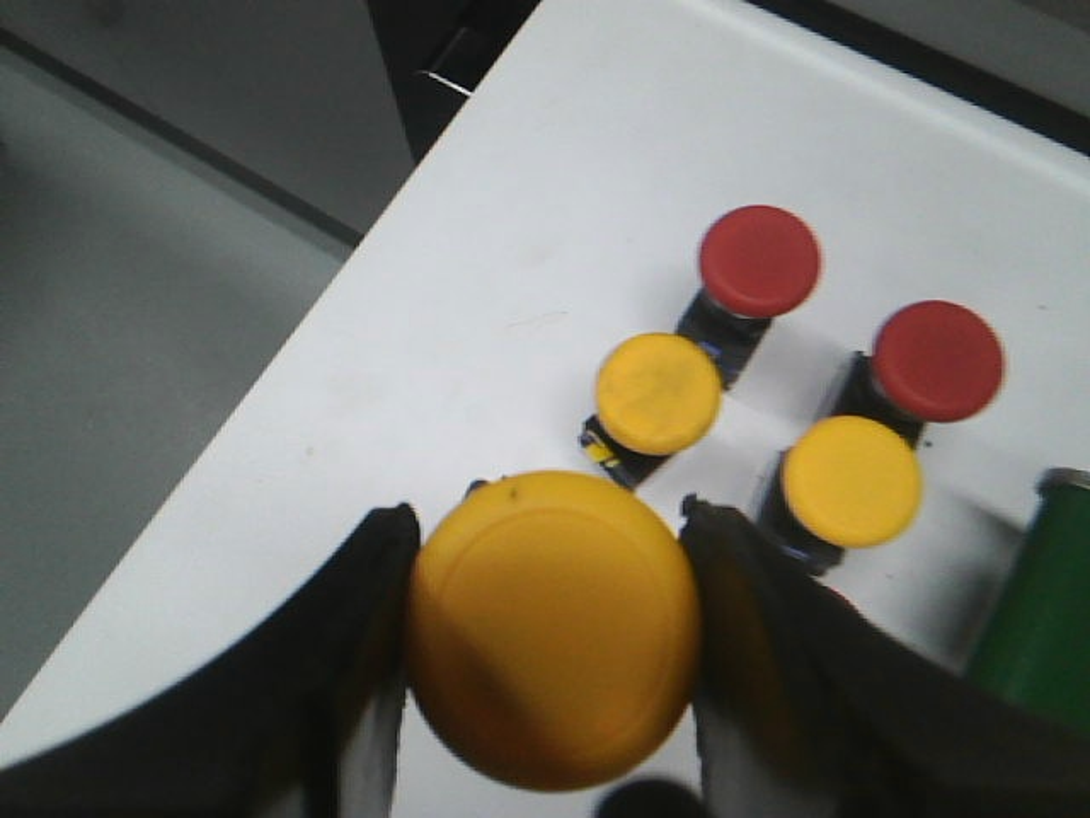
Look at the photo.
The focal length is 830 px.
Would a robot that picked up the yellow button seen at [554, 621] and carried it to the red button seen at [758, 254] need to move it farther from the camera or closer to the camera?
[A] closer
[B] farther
[B] farther
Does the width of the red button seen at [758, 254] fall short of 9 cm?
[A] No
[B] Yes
[B] Yes
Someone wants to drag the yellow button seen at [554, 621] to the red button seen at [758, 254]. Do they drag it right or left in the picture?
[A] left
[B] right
[B] right
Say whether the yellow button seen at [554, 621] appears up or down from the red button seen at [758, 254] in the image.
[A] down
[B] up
[A] down
